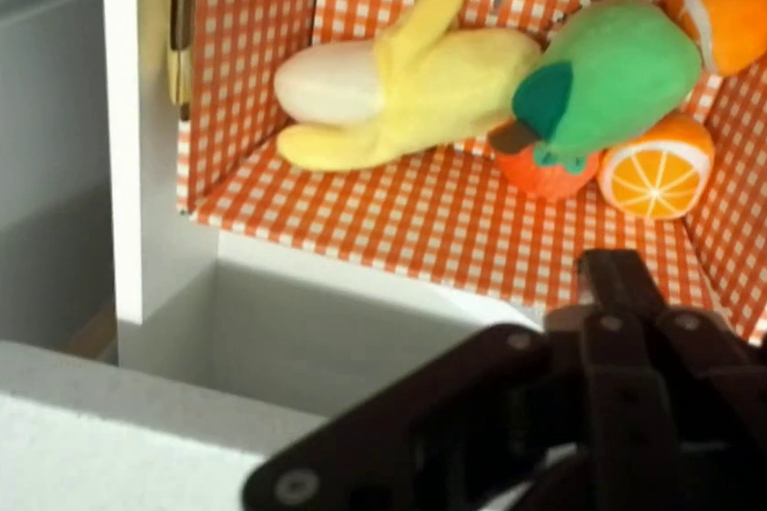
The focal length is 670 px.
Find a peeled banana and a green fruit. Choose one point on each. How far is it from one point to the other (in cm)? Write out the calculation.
Peeled banana: at (454, 85), depth ≈ 30.5 cm
Green fruit: at (627, 65), depth ≈ 27.7 cm
Difference across the image ≈ 7.3 cm
Depth difference = 30.5 - 27.7 = 2.8 cm
Total distance = √(difference across the image² + depth difference²) = √(7.3² + 2.8²) = 7.8 cm
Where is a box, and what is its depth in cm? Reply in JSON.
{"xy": [445, 244], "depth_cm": 32.1}
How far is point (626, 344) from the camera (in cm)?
12.0
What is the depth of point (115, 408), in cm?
28.7
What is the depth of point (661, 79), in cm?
28.0
